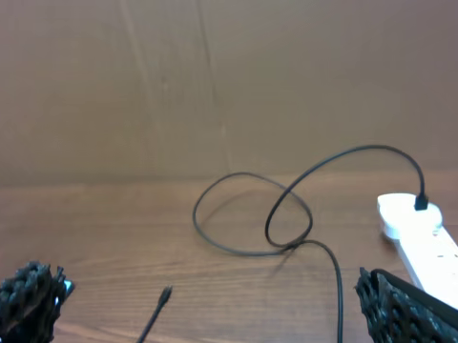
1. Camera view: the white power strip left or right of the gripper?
right
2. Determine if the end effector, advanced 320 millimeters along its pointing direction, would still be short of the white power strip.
No.
